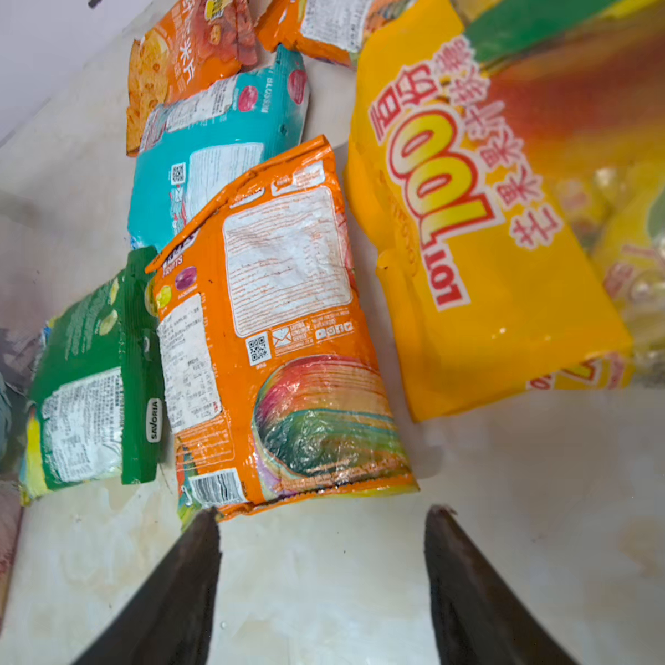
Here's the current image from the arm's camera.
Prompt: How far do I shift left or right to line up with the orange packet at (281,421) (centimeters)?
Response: 1.4 to the left

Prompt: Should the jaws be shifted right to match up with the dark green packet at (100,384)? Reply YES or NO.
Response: NO

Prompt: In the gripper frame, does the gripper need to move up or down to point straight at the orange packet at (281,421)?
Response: down

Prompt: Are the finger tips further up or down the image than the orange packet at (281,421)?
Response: down

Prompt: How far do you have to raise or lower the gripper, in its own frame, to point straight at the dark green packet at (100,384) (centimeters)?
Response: 4.8 down

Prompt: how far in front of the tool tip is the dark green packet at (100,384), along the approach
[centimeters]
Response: 12.3

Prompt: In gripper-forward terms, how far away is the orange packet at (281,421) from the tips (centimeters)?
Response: 6.0

